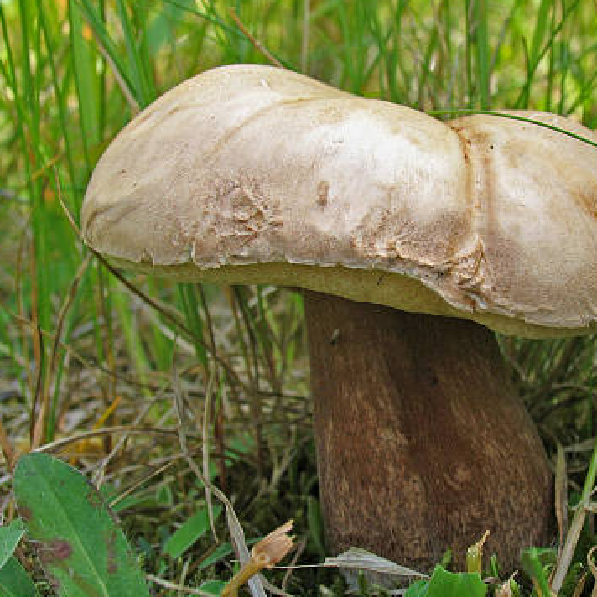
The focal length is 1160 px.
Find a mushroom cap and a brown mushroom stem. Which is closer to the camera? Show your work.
Mushroom cap: pixel (384, 207), depth ≈ 20.5 cm
Brown mushroom stem: pixel (421, 436), depth ≈ 25.6 cm
Comparison: 20.5 < 25.6
Closer to the camera: mushroom cap
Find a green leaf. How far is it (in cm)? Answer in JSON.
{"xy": [83, 549], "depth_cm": 22.5}
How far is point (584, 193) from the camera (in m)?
0.220
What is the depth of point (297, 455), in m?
0.301
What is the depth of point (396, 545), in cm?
25.6
